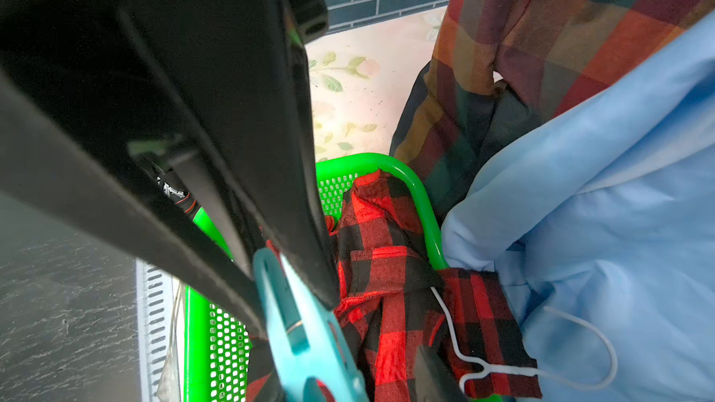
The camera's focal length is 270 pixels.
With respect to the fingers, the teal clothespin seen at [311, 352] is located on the left.
